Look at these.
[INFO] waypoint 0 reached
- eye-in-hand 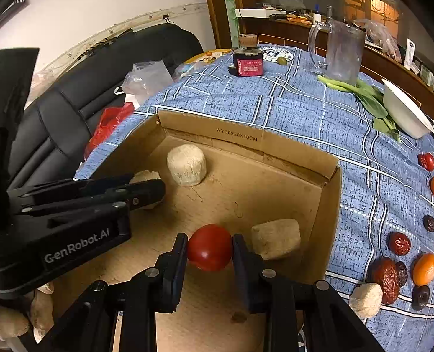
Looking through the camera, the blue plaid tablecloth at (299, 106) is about 22.4cm away.
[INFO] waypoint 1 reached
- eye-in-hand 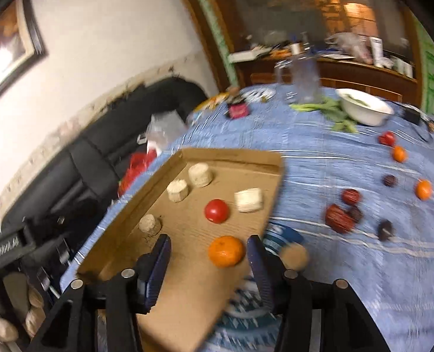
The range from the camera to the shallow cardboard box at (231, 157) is 30.3cm.
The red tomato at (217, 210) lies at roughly 22.3cm from the camera.
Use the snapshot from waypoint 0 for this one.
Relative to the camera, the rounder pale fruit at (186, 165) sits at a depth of 15.2cm.
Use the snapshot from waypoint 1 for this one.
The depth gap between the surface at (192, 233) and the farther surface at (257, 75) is 84.5cm.
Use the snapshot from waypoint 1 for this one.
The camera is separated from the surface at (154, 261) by 8.2cm.
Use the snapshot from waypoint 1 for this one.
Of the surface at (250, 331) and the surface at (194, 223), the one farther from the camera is the surface at (194, 223).
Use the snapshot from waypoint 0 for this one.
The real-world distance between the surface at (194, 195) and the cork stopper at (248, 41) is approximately 28.2cm.
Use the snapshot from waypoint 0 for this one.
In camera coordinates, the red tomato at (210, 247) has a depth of 10.3cm.
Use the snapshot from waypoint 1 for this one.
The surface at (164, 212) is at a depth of 27.7cm.
